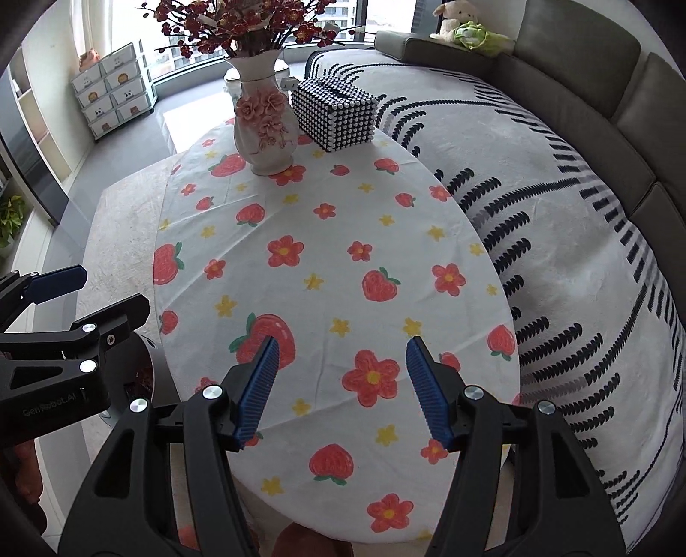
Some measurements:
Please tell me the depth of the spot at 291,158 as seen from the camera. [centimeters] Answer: 46.9 cm
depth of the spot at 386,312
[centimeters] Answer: 33.8 cm
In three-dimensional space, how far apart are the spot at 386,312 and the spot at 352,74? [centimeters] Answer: 87.1 cm
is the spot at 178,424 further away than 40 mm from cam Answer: Yes
